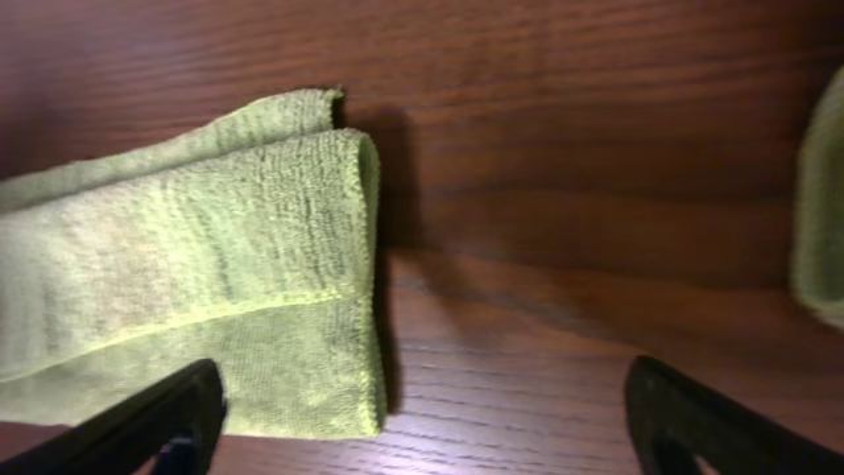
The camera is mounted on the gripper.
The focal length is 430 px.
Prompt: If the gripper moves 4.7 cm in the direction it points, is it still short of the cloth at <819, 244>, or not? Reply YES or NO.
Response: NO

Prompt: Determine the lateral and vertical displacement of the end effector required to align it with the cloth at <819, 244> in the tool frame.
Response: Right: 10.3 cm, then up: 2.4 cm

